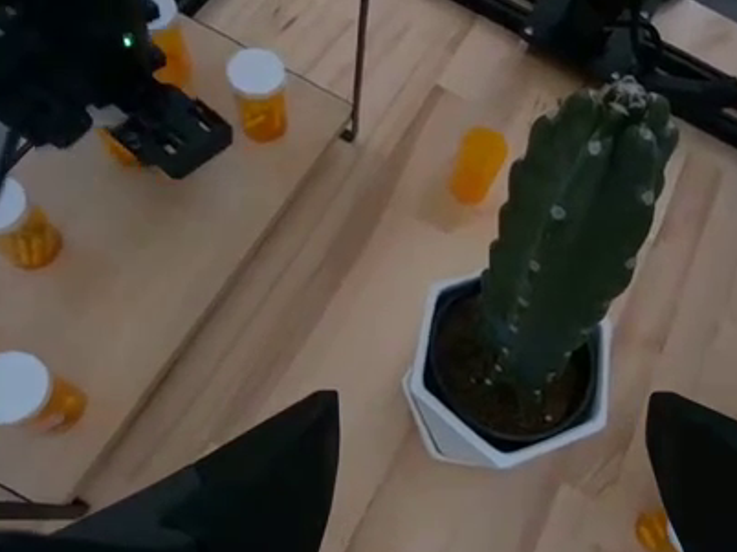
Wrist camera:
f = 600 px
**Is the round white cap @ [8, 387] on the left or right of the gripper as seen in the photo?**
left

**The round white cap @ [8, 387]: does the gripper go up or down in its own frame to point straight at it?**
down

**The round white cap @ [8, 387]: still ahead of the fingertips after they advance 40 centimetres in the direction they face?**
no

